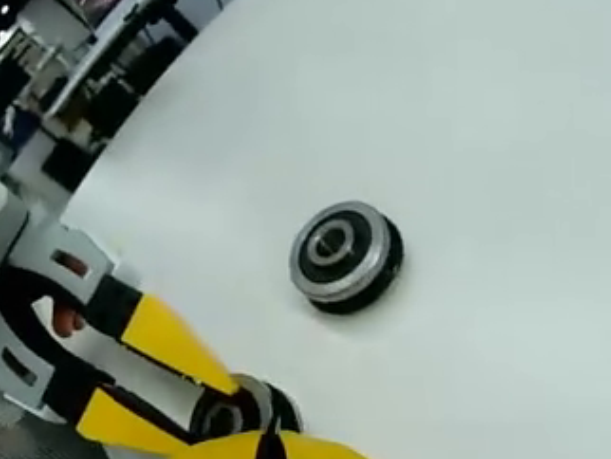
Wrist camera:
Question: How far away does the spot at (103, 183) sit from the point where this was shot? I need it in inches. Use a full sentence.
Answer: The z-distance from the camera to the spot at (103, 183) is 17.3 in.

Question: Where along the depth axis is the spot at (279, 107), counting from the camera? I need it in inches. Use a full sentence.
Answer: The camera is separated from the spot at (279, 107) by 11.0 in.

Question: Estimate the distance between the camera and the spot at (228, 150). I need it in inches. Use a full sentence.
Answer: The image puts the spot at (228, 150) at a depth of 11.3 in.

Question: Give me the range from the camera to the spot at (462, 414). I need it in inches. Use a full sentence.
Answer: From the lens, the spot at (462, 414) is about 4.3 in away.

